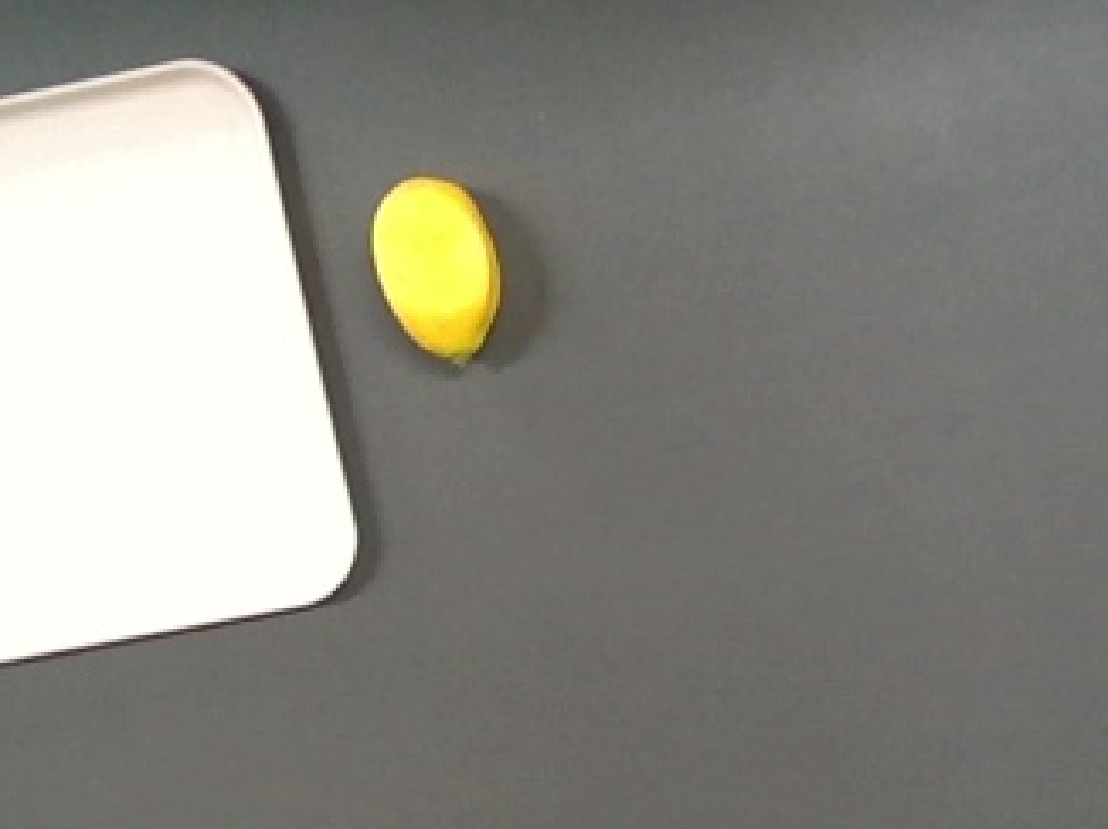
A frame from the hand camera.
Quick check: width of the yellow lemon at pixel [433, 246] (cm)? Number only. 5.5
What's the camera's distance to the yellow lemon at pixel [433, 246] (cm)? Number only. 60.4
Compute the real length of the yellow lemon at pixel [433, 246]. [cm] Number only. 8.5
